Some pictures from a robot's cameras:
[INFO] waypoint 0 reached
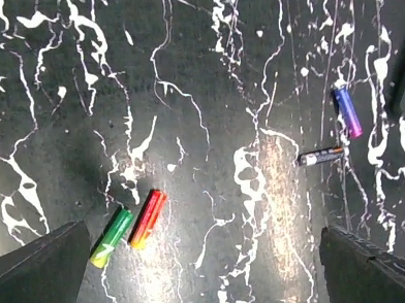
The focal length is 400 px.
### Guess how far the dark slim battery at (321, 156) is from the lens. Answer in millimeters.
330 millimeters

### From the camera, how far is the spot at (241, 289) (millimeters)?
314 millimeters

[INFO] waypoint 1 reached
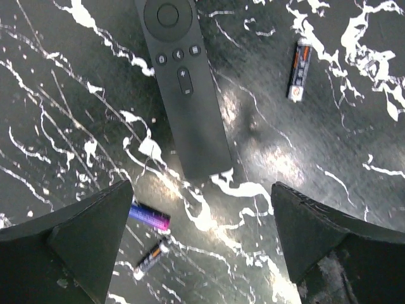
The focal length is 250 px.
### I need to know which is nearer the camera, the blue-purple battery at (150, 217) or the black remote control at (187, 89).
the black remote control

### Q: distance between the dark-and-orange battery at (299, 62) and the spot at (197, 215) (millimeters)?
144 millimeters

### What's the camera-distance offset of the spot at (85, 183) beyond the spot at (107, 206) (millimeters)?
92 millimeters

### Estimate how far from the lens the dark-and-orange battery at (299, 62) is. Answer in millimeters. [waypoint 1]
174 millimeters

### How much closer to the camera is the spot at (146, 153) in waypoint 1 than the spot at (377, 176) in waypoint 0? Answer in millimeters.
161 millimeters

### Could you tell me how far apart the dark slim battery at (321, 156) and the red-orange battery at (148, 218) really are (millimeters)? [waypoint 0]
151 millimeters

